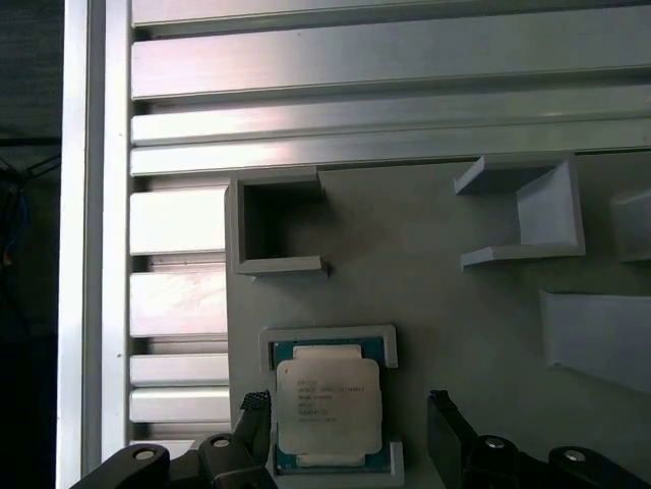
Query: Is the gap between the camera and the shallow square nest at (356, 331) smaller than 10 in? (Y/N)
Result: Y
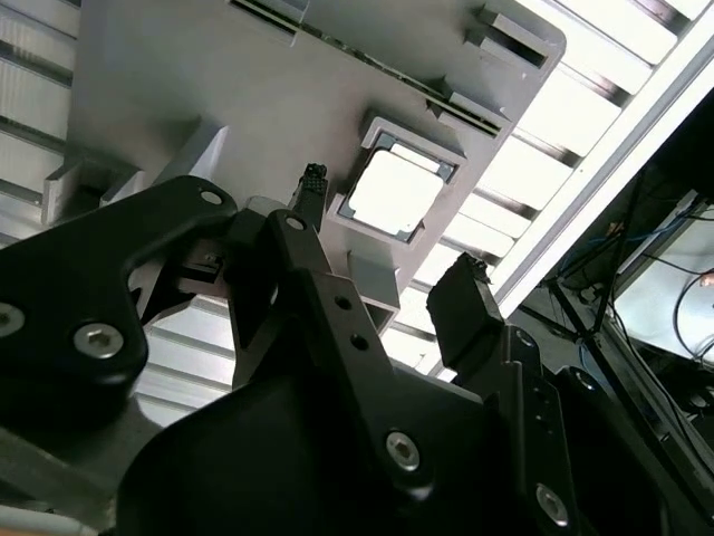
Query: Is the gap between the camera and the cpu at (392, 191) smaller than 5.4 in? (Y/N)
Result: N
